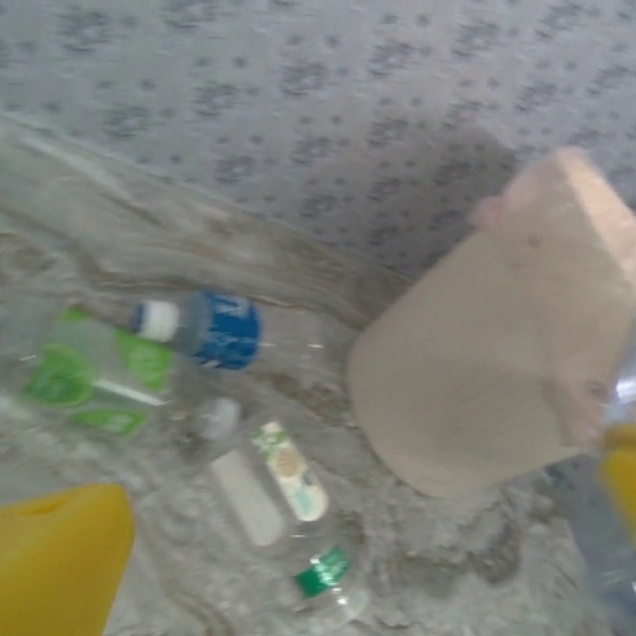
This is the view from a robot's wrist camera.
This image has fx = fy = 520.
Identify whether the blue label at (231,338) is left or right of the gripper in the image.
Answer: Left.
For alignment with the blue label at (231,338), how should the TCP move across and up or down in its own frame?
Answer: Left by 12.0 centimeters; down by 12.0 centimeters.
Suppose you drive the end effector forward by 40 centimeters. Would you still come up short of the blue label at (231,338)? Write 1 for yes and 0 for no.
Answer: 0
